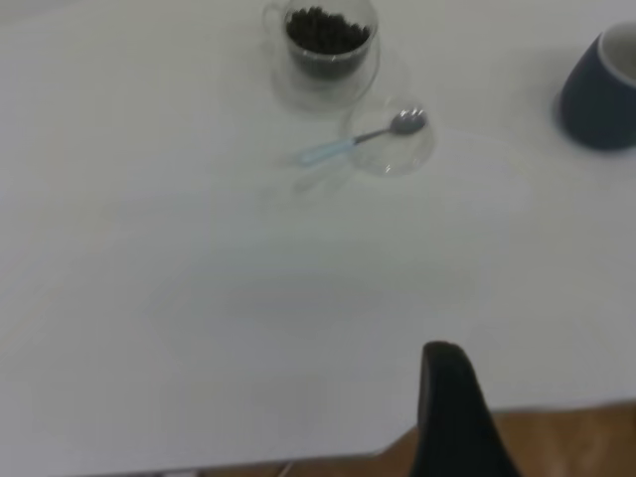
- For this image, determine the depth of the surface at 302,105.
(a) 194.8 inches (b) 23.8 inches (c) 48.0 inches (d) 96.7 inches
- b
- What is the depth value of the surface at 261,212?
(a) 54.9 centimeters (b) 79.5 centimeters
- a
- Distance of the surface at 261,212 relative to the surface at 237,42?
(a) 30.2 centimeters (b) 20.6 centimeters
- b
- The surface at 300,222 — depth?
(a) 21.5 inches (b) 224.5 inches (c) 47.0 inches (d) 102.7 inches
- a
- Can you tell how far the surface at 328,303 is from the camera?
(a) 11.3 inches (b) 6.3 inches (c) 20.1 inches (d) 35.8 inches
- c
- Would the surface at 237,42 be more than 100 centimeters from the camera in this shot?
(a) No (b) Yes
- a
